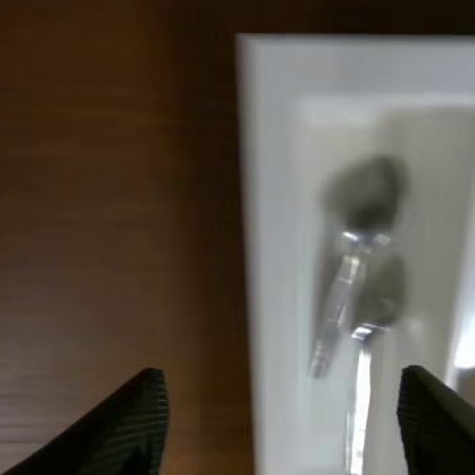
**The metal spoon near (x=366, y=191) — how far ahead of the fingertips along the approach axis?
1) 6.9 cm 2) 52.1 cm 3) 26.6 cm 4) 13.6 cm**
4

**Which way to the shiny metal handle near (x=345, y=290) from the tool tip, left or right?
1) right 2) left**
1

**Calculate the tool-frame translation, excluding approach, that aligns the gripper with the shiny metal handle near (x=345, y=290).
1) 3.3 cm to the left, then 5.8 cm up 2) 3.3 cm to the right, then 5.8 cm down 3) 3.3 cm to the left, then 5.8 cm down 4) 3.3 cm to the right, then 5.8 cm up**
2

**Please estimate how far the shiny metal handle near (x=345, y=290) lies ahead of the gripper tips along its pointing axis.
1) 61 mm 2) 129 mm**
2

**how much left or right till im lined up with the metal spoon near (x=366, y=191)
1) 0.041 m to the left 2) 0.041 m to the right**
2

